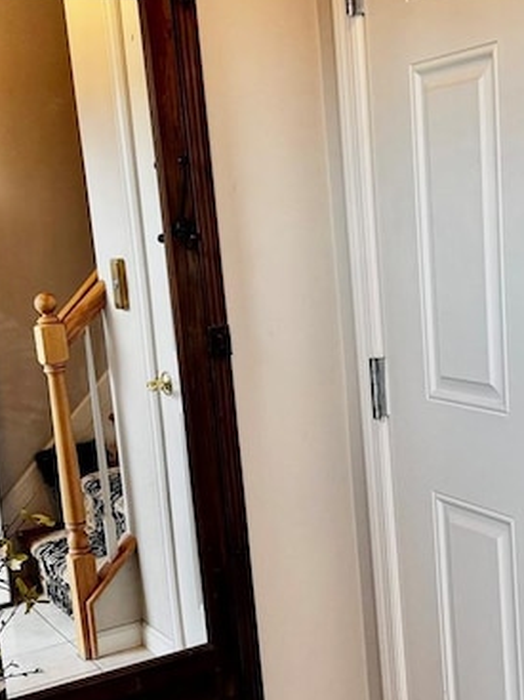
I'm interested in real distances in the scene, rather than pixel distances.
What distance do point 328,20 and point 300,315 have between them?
1.84ft

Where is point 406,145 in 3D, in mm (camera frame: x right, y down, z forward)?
(257, -358, 2022)

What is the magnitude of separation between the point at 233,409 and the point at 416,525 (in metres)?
0.42

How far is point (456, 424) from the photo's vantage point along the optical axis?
1.98 m

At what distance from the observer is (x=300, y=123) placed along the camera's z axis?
2224 millimetres

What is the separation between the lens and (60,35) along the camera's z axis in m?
2.02

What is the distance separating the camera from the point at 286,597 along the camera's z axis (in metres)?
2.29

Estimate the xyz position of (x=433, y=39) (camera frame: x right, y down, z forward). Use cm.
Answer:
(29, -51, 192)

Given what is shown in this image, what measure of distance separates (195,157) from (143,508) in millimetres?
667

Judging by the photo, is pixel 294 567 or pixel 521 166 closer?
pixel 521 166

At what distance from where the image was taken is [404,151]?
2.03 meters

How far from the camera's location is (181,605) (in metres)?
2.18

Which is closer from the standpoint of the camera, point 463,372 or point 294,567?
point 463,372

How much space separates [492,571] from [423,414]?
32cm

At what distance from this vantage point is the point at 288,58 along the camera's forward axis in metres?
2.20

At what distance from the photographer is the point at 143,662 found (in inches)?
84.8

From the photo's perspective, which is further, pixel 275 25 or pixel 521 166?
pixel 275 25

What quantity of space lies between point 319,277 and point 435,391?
380mm

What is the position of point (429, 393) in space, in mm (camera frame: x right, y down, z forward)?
(307, 82, 2046)

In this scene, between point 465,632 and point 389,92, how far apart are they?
0.99 metres

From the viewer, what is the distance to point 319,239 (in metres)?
2.26
